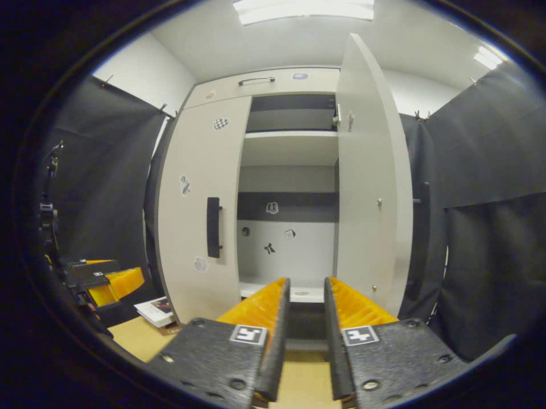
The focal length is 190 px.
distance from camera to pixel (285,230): 370 mm.
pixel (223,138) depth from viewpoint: 229 mm.
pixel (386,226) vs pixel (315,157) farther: Pixel (315,157).
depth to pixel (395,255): 62 mm.
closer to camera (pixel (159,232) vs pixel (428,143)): Pixel (159,232).
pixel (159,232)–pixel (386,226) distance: 281 mm.
